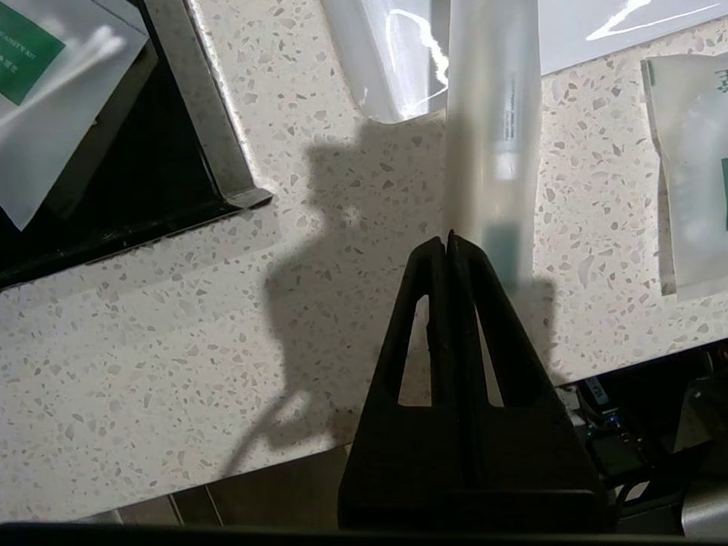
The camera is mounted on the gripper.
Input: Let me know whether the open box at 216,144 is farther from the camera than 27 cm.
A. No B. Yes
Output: A.
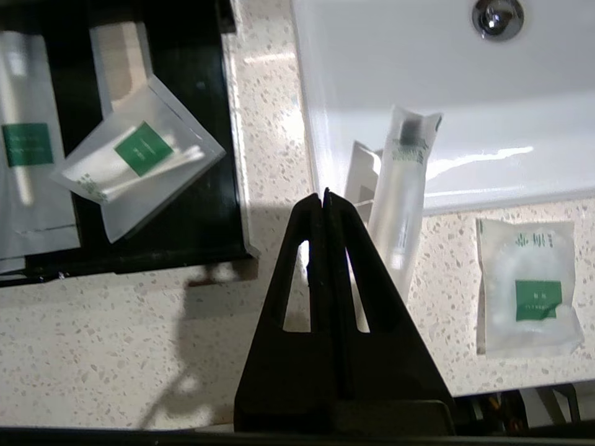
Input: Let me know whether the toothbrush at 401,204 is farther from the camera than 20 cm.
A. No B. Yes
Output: B.
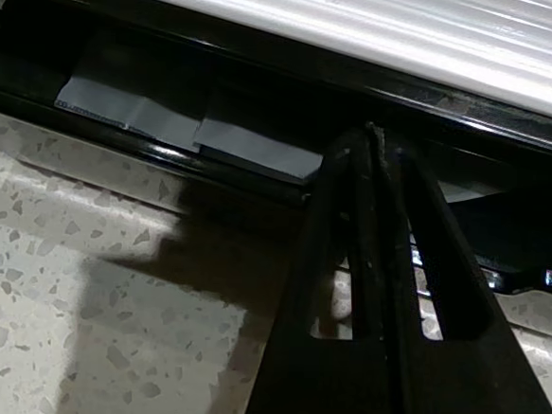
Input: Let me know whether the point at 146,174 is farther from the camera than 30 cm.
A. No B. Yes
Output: A.
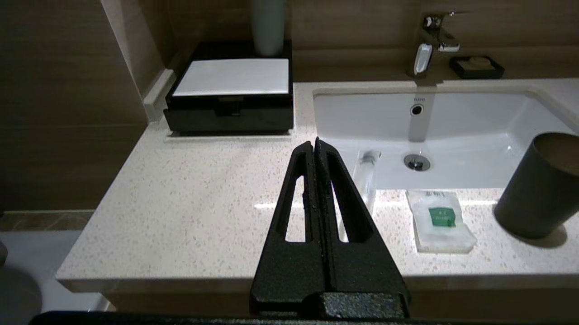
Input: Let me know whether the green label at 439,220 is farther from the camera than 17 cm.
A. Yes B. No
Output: A.
